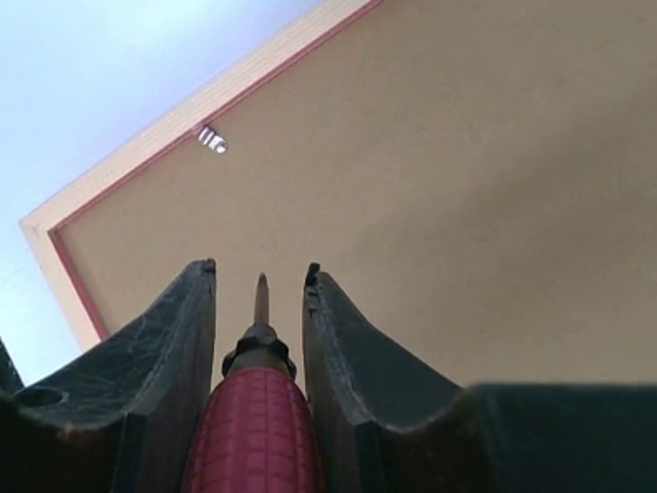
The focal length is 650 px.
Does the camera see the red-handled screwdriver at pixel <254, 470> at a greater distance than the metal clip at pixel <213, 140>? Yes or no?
No.
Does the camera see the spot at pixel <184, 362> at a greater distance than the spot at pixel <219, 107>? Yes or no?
No.
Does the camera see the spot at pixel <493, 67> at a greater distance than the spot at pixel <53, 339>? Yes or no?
No.
